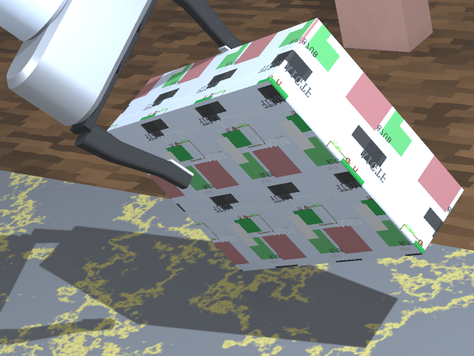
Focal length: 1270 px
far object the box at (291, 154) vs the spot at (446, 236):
spot at (446, 236)
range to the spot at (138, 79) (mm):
3358
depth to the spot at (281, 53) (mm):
825
